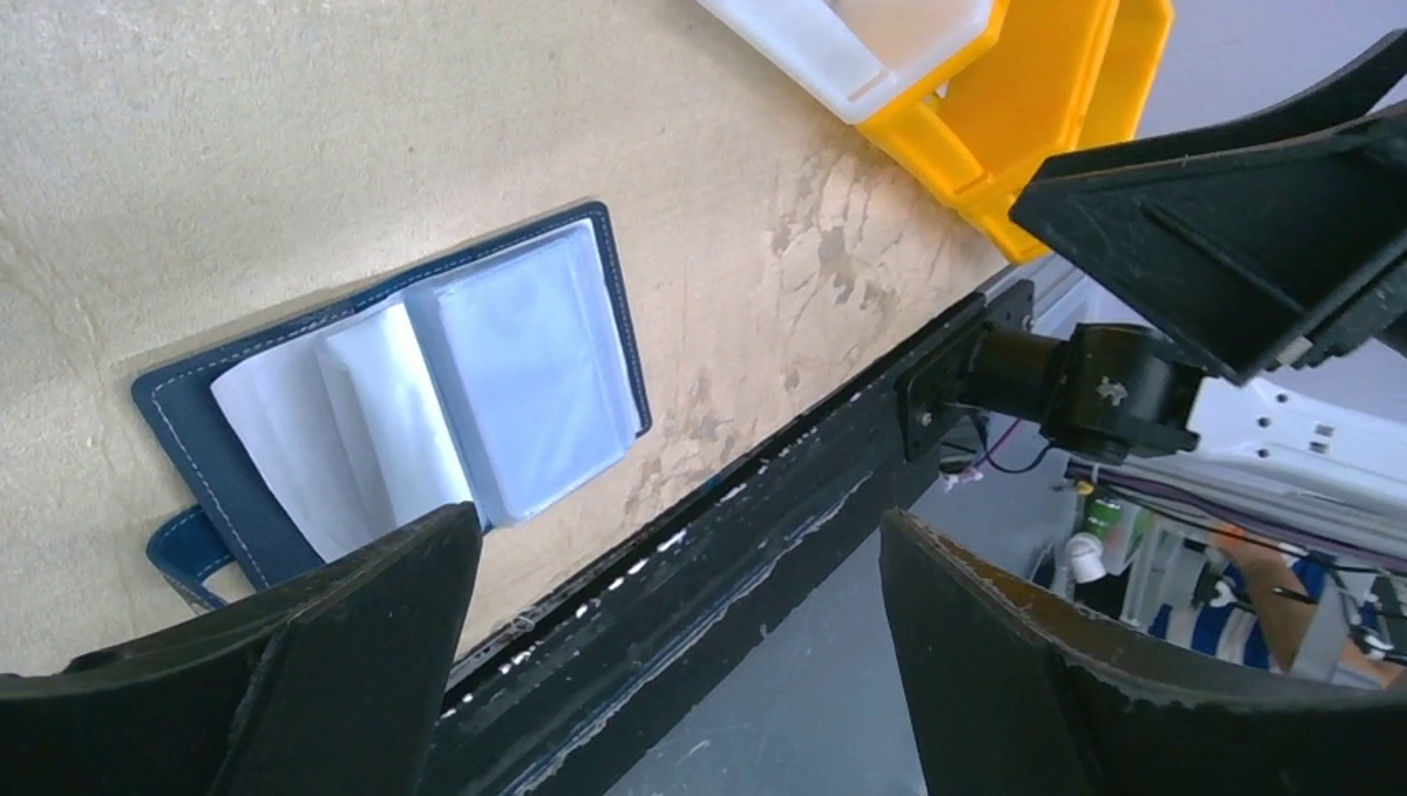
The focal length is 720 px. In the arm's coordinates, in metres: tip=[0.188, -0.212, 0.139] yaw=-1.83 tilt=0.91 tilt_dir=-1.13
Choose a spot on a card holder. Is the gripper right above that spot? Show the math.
Card holder: at (525, 291)
Going straight down, the gripper lands at: (422, 396)
Offset right in the image ≈ 0.040 m
Offset up in the image ≈ 0.030 m
Image right, in the arm's axes = (cos(yaw), sin(yaw)) = (cos(-1.83), sin(-1.83)) = (-0.256, -0.967)
Image up, in the arm's axes = (-sin(yaw), cos(yaw)) = (0.967, -0.256)
Move = offset right * image right + offset up * image up = 0.040 * (-0.256, -0.967) + 0.030 * (0.967, -0.256) = (0.019, -0.046) m
Target = tip + move = (0.188, -0.212) + (0.019, -0.046) = (0.207, -0.258) m
Length of the move = sqrt(0.019^2 + (-0.046)^2) = 0.050 m
Lined up (within 0.02 m)? 0.050 >= 0.02, so no
